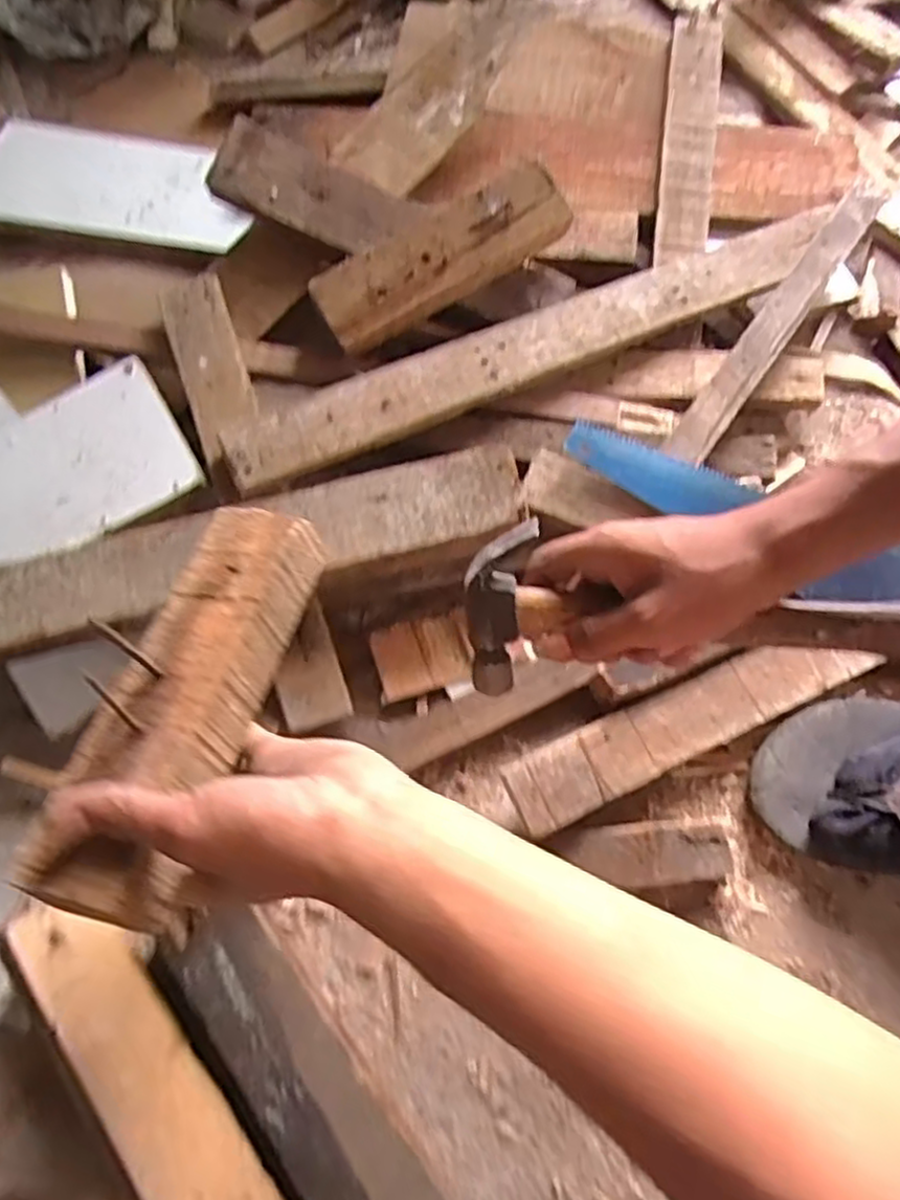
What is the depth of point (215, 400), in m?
0.570
